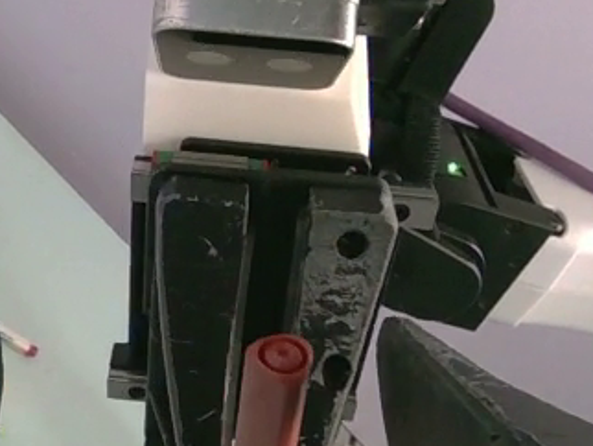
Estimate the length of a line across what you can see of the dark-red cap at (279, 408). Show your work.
Actual size ≈ 1.2 cm
Edges: (239, 402), (301, 412)
Size in pixels = √((301 - 239)² + (412 - 402)²) = 63 px
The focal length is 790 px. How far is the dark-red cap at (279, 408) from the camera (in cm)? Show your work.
Distance = focal length × actual size / size in pixels = 790 × 1.2 / 63 = 15.0 cm
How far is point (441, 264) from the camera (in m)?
0.278
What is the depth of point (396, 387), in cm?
13.0
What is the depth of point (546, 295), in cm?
30.7
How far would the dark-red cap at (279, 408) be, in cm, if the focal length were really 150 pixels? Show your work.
Distance = focal length × actual size / size in pixels = 150 × 1.2 / 63 = 2.9 cm
